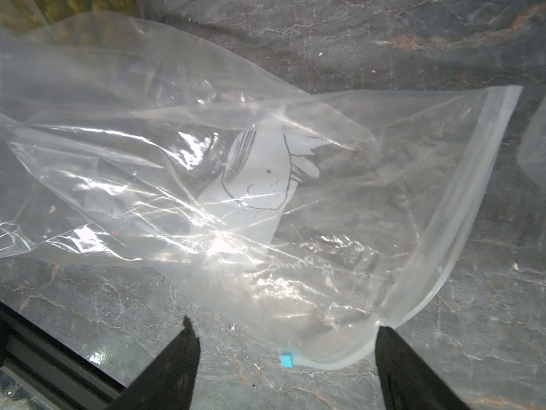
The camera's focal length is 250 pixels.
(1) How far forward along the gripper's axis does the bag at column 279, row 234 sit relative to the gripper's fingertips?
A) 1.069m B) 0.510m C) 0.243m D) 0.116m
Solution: D
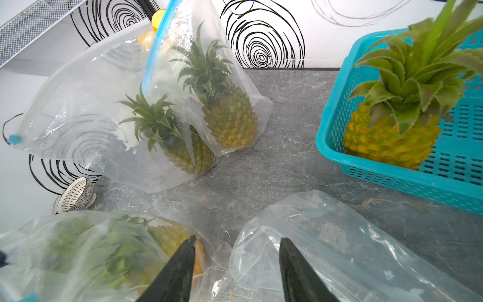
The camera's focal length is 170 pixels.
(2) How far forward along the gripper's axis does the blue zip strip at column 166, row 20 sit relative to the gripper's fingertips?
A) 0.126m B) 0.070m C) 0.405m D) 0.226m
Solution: D
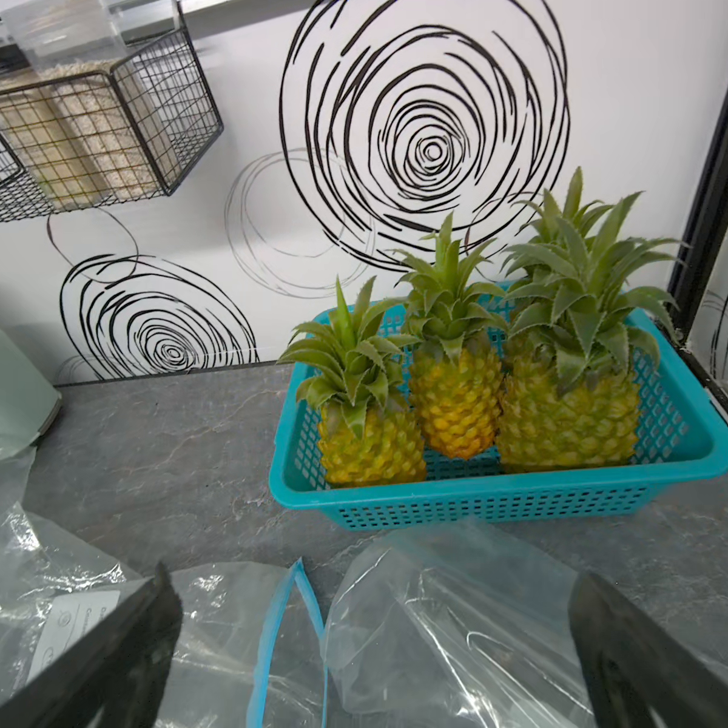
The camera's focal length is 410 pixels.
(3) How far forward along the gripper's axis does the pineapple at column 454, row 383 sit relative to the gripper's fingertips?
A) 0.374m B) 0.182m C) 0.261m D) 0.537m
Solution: C
